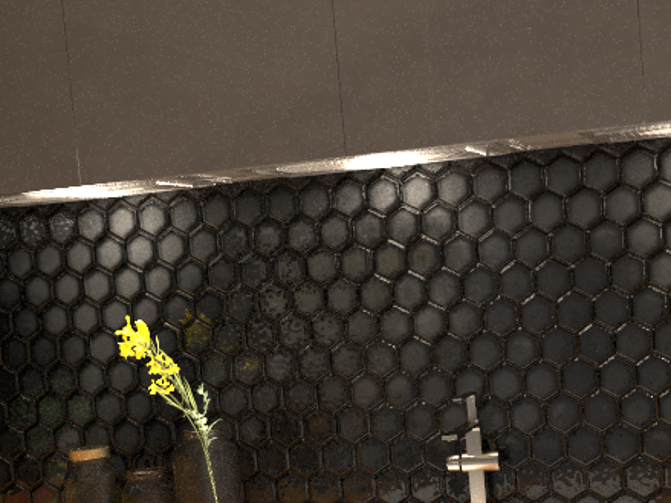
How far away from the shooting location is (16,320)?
11.2 ft

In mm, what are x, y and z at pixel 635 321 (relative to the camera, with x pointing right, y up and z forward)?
(651, -152, 2912)

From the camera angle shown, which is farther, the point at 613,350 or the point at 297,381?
the point at 297,381

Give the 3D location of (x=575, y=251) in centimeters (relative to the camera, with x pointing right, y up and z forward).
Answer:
(53, 0, 295)

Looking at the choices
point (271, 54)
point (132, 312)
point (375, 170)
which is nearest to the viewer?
point (271, 54)

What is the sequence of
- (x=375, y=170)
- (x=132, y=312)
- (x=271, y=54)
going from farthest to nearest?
(x=132, y=312) → (x=375, y=170) → (x=271, y=54)

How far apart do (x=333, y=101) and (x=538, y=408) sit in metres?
0.82

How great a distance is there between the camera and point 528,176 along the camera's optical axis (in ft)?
9.79

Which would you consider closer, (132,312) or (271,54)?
(271,54)

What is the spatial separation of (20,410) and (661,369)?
5.19ft

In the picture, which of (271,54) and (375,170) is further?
(375,170)

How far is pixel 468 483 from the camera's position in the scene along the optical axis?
304 centimetres

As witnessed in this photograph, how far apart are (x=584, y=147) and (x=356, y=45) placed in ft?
1.86

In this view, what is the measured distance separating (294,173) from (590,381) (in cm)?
81

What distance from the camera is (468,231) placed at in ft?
9.94

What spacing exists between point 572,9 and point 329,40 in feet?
1.62

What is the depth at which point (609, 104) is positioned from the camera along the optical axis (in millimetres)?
2589

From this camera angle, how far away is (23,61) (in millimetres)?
2993

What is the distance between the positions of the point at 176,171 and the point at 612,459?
1.13 m

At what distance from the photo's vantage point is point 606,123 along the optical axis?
259 cm

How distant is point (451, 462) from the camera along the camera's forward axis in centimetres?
297

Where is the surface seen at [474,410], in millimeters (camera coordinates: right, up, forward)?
(308, -352, 2967)

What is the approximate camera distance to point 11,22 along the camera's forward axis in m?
3.00
